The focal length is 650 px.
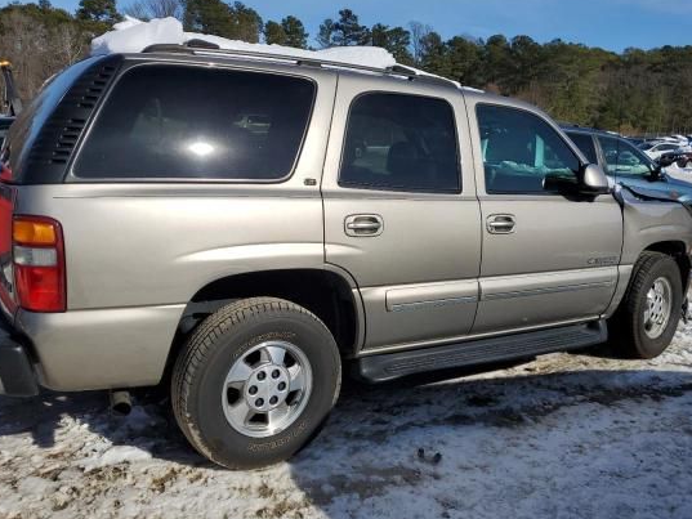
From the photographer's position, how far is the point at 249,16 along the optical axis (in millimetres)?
56056

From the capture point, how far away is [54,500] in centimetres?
288

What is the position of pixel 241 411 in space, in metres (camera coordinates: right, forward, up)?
(-0.49, 3.07, -0.71)

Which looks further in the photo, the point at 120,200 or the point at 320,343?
the point at 320,343

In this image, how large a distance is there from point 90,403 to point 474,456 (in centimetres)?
224

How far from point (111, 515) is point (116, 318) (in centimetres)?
82

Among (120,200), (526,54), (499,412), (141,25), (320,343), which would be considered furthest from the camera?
(526,54)

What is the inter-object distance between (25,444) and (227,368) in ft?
4.13

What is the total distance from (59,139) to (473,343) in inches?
96.6

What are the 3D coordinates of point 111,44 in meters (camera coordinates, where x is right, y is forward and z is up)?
(-1.99, 5.59, 1.83)

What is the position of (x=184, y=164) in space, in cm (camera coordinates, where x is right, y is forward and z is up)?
(-71, 288, 42)

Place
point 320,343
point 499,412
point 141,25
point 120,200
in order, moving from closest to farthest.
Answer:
point 120,200
point 320,343
point 499,412
point 141,25

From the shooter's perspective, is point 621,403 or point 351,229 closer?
point 351,229

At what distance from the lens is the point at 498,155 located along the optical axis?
13.0 feet

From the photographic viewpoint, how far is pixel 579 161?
4214mm

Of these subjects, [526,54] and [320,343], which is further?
[526,54]

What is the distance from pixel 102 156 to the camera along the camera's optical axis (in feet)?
8.98

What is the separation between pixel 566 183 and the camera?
4058mm

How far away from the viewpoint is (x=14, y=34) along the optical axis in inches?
1763

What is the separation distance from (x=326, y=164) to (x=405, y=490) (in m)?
1.58

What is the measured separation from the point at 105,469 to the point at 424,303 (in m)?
1.78

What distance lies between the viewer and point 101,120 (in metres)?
2.77

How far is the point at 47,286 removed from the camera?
265cm
